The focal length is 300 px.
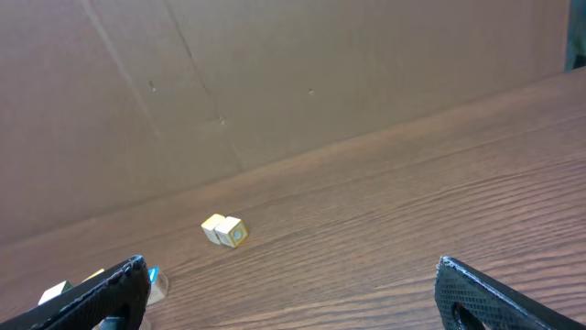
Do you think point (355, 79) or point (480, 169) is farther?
point (355, 79)

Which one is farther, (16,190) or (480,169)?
(16,190)

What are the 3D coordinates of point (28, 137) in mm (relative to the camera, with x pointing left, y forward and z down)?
(571, 643, -56)

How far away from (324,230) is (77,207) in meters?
0.652

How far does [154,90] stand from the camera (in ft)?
1.926

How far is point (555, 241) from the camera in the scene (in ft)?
0.883

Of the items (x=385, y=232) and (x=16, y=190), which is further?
(x=16, y=190)

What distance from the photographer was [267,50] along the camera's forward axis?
549 mm

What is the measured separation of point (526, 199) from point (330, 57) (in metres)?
0.376

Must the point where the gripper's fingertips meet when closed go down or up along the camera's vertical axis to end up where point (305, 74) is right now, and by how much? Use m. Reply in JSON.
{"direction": "up", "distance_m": 0.203}

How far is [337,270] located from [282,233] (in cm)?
11.2

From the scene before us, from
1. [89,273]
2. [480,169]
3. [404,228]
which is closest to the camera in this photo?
[404,228]

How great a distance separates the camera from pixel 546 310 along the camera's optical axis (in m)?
0.061

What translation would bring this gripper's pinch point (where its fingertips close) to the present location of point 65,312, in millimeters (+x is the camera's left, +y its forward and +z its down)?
(47, -34, -4)

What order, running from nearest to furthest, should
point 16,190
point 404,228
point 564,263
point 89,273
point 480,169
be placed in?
point 564,263 → point 404,228 → point 480,169 → point 89,273 → point 16,190

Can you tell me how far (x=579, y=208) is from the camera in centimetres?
29.1

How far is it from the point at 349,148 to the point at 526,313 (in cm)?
52.3

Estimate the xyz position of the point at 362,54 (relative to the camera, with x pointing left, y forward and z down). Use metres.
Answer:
(-0.132, 0.545, -0.200)

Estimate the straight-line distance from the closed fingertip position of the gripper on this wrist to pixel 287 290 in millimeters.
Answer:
253

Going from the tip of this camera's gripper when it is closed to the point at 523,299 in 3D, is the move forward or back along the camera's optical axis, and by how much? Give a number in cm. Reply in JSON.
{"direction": "back", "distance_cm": 2.9}

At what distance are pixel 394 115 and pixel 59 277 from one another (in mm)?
688

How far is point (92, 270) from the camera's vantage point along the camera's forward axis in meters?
0.503

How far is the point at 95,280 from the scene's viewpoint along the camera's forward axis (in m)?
0.073

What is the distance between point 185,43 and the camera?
548mm

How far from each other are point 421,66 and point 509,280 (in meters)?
0.412

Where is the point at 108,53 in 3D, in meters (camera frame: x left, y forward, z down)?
(0.345, 0.559, -0.208)

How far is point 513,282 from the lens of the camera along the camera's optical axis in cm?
24.9
